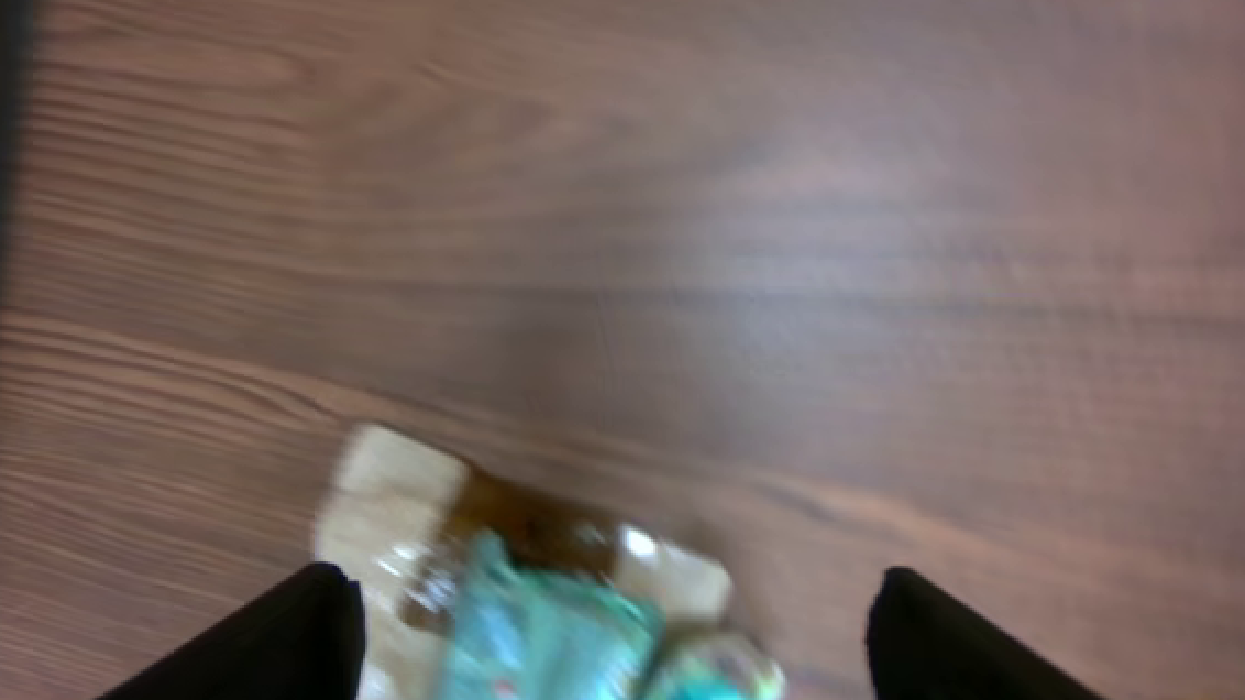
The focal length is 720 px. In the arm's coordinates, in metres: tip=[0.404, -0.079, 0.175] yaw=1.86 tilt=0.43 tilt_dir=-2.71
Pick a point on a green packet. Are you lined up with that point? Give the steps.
Green packet: pixel (555, 639)
Going straight down, the gripper lands at: (627, 421)
Error right in the image ~ -0.023 m
Error up in the image ~ -0.071 m
Image right, in the arm's axes = (cos(yaw), sin(yaw)) = (cos(1.86), sin(1.86)) = (-0.285, 0.958)
Image up, in the arm's axes = (-sin(yaw), cos(yaw)) = (-0.958, -0.285)
Move = error right * image right + error up * image up = -0.023 * (-0.285, 0.958) + (-0.071) * (-0.958, -0.285) = (0.075, -0.002) m
Target = tip + move = (0.404, -0.079) + (0.075, -0.002) = (0.479, -0.081) m
Distance to move = sqrt(0.075**2 + (-0.002)**2) = 0.075 m
Lined up (within 0.02 m)? 0.075 >= 0.02, so no
